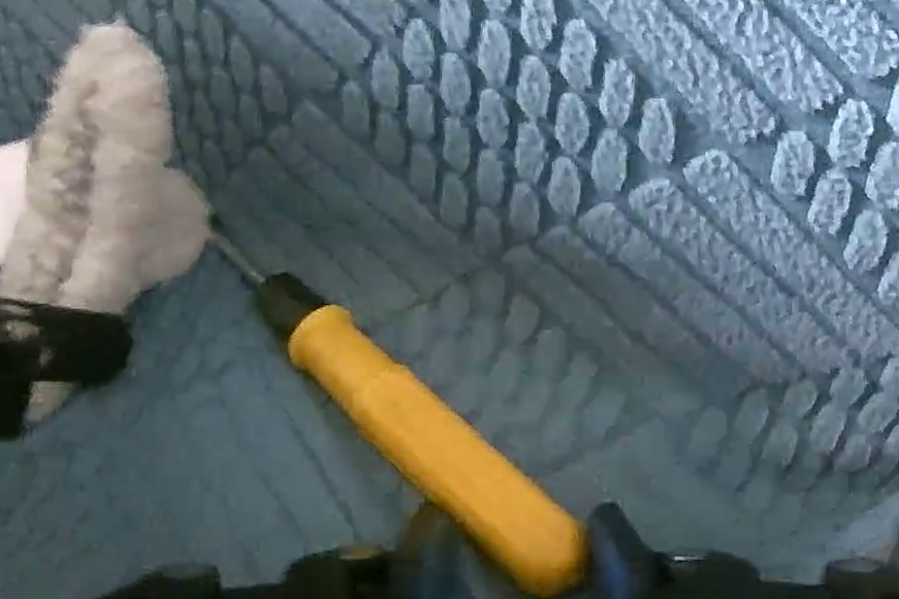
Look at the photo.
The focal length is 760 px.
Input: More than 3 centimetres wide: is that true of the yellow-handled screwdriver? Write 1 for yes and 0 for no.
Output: 0
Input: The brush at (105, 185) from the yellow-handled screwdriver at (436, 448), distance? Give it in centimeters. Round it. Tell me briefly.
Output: Roughly 10 centimetres in a straight line.
